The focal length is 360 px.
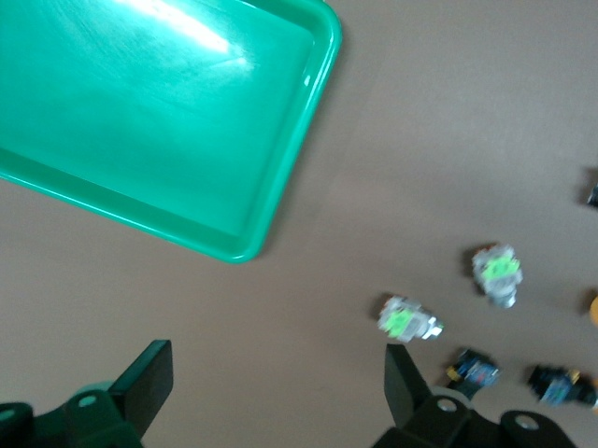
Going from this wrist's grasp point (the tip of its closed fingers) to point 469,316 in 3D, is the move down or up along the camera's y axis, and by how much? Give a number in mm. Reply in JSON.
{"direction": "down", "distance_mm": 40}

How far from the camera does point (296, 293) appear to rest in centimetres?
41.1

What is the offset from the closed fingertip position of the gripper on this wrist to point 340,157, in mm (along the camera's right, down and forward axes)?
(48, -131, 189)

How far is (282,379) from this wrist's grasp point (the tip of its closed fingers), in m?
0.320

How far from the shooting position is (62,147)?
1.171 ft

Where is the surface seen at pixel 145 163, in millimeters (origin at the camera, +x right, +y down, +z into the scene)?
(-156, -64, 360)

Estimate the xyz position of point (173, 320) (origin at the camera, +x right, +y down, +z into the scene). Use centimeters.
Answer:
(-15.3, 11.0, 42.9)

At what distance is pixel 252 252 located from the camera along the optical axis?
36.6 centimetres

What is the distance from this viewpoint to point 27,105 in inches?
13.48

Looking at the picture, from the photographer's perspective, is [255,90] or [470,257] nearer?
[255,90]

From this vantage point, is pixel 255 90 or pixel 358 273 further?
pixel 358 273

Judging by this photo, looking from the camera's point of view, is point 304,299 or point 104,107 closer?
point 104,107

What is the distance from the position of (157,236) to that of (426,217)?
27.5 centimetres

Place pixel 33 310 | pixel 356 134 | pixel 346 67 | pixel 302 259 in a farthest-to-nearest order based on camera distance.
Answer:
pixel 33 310, pixel 302 259, pixel 356 134, pixel 346 67

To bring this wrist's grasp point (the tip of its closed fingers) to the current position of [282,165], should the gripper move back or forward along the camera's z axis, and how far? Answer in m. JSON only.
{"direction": "forward", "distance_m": 0.169}

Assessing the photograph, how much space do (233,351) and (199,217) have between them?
17.6cm

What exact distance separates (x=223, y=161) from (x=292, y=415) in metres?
0.345

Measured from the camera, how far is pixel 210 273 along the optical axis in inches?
15.92

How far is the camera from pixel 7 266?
1.341 ft

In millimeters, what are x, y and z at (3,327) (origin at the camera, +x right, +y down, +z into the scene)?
(-365, 121, 439)

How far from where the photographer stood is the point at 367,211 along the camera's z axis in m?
0.373

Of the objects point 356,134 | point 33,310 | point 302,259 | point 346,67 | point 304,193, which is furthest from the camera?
point 33,310

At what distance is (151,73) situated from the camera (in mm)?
329

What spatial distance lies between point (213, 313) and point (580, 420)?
1.597 ft

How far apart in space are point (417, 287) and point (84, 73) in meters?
0.397

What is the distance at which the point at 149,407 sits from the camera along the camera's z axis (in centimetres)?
12.9

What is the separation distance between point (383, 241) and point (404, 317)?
8.5 centimetres
